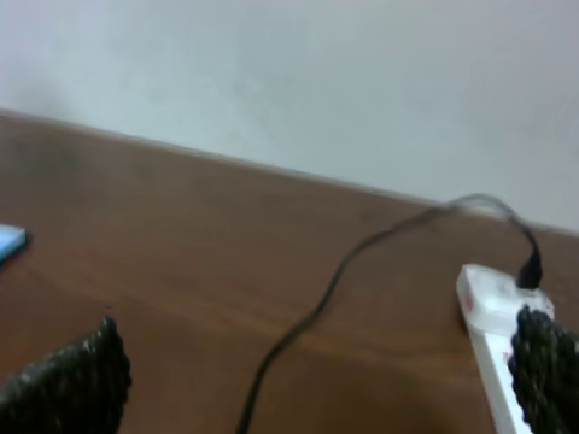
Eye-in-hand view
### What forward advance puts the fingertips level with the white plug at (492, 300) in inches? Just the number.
7.7

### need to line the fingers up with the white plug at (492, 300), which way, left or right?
right

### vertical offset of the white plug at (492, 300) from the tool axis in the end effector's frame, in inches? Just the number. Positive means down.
5.1

